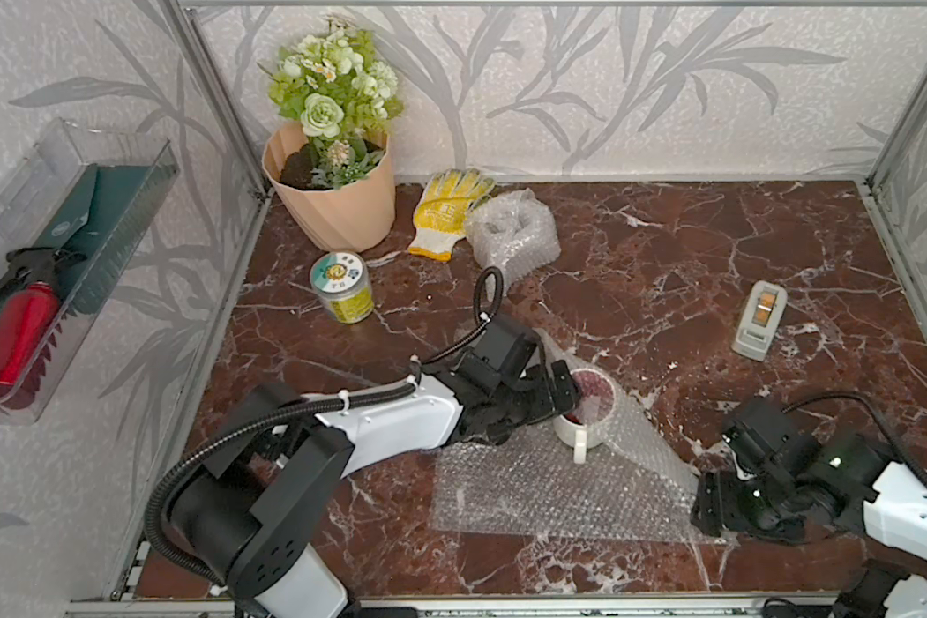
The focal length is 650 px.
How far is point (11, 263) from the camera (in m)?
0.68
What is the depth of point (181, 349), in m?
1.02
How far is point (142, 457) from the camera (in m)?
0.93
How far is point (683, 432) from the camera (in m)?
0.92
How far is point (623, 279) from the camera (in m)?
1.09
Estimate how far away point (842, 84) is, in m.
1.11
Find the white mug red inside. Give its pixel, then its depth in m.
(583, 426), 0.834 m
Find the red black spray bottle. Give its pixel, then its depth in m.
(8, 368), 0.575 m
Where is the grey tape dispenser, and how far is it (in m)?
(754, 332), 0.983 m
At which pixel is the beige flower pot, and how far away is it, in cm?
(351, 217), 101.7 cm
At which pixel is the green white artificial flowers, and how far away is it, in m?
(329, 81), 0.951 m
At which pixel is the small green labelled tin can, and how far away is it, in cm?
(343, 285), 97.8 cm
